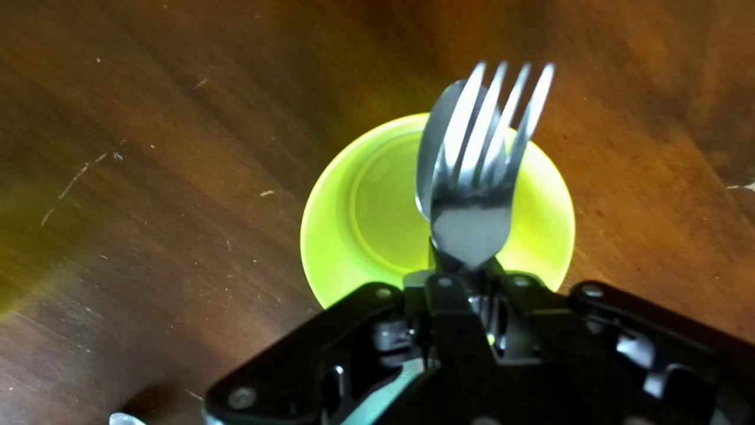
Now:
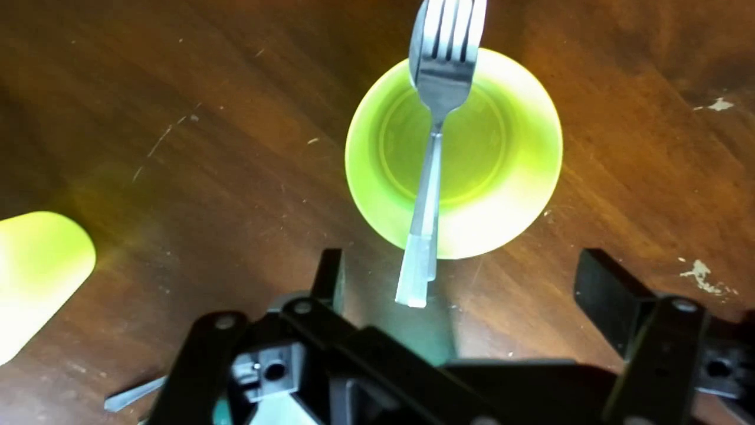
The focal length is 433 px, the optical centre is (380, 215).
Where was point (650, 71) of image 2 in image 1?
[683, 140]
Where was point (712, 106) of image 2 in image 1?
[749, 186]
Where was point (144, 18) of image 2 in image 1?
[48, 29]
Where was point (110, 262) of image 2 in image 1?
[16, 315]
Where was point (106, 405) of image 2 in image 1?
out of view
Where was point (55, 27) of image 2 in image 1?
out of view
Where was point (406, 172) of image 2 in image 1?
[381, 238]
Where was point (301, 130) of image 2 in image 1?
[252, 179]
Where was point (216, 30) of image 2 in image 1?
[145, 51]
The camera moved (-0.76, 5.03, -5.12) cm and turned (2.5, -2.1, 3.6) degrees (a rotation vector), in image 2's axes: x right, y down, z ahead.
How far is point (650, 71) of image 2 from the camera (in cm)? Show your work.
Match in image 1: (683, 140)
Lens distortion: small
Without the rotation = (683, 140) rotated by (-2.5, 2.1, -3.6) degrees = (700, 138)
Parallax in y = 138 − 71 = 67 px
Pixels from centre = 138 − 215 = -77 px
Depth = (focal length × move down − pixels from centre × move ahead) ÷ parallax = (433 × 5.03 − (-77) × (-5.12)) ÷ 67 = (2177.99 − 394.24) ÷ 67 = 1783.75 ÷ 67 = 26.6 cm
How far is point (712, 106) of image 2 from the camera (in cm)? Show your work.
Match in image 1: (749, 186)
Lens distortion: small
Without the rotation = (749, 186) rotated by (-2.5, 2.1, -3.6) degrees = (774, 180)
Parallax in y = 180 − 106 = 74 px
Pixels from centre = 180 − 215 = -35 px
Depth = (focal length × move down − pixels from centre × move ahead) ÷ parallax = (433 × 5.03 − (-35) × (-5.12)) ÷ 74 = (2177.99 − 179.2) ÷ 74 = 1998.79 ÷ 74 = 27.0 cm
